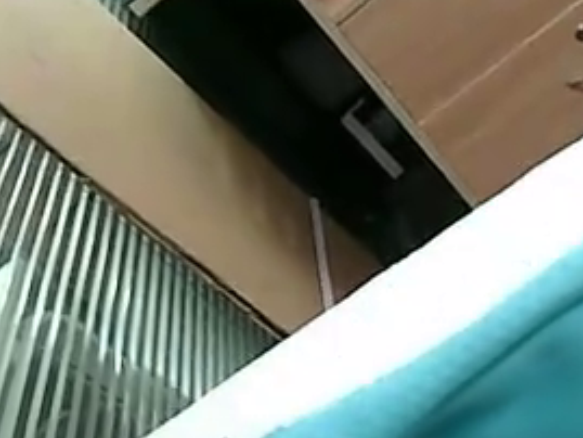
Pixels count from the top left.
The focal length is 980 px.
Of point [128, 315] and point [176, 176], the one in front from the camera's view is point [128, 315].
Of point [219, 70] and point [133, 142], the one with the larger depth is point [219, 70].
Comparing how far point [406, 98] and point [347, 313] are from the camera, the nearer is point [347, 313].
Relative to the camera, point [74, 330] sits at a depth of 1.13 meters.
